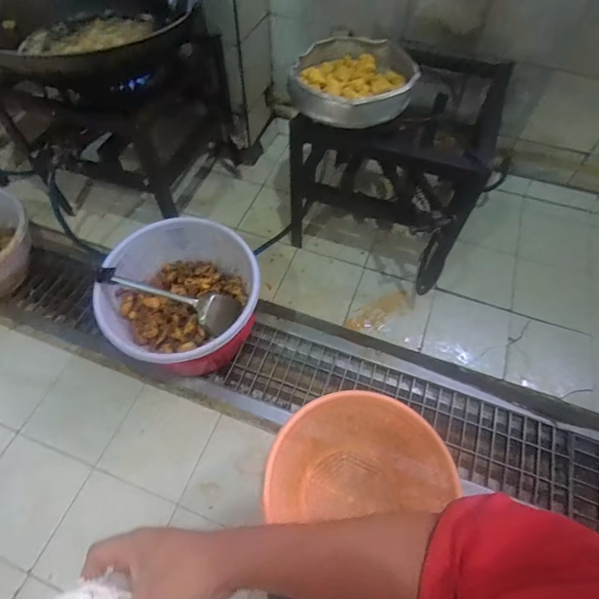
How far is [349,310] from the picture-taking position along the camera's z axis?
63.87 inches

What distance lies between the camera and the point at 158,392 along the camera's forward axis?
4.701 ft

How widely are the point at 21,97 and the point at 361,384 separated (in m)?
1.646

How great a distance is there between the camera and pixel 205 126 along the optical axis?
5.920 feet

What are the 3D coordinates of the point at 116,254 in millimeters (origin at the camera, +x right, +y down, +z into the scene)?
(-619, -152, 1345)

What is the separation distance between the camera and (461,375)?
1497mm

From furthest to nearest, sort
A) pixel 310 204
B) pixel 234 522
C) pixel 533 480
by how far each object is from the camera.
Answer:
pixel 310 204 > pixel 533 480 > pixel 234 522

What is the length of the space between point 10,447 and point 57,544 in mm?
382

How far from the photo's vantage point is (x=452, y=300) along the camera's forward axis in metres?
1.523

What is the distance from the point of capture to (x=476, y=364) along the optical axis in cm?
148.6

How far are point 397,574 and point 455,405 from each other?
1.257 metres

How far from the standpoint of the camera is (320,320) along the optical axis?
1.624 m

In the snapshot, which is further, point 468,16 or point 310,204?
point 310,204

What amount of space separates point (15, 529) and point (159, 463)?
43.9 centimetres

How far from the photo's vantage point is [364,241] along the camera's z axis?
5.993 feet

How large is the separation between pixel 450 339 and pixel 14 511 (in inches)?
62.00

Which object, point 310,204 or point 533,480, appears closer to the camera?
point 533,480

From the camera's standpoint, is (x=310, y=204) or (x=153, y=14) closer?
(x=153, y=14)

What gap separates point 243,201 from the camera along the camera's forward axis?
1960 millimetres

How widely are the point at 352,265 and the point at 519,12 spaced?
1090 millimetres

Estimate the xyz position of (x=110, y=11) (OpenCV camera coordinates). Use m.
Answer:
(-0.697, -1.064, 1.471)

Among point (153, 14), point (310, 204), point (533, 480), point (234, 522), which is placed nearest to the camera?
point (234, 522)

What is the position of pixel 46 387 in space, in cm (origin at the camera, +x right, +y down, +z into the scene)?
(-91.6, 31.9, 144.4)
